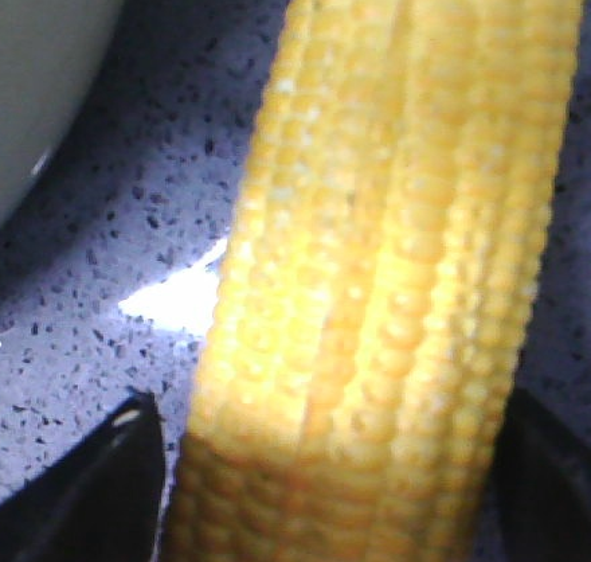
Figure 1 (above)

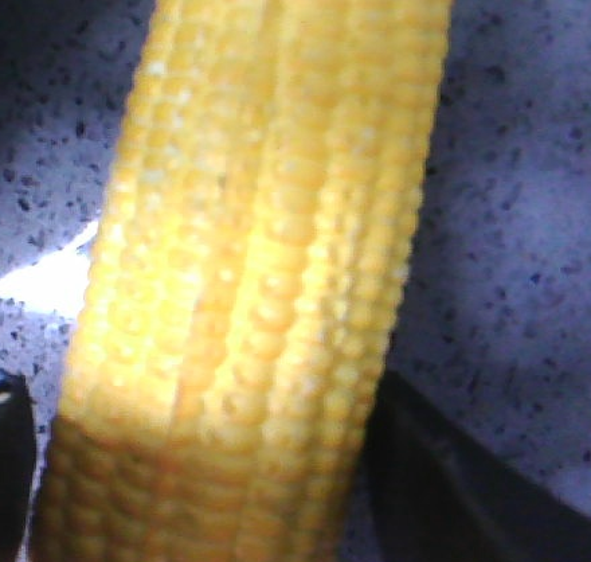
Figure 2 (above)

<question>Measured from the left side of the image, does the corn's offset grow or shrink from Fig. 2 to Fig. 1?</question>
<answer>grow</answer>
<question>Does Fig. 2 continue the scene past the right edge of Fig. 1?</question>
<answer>yes</answer>
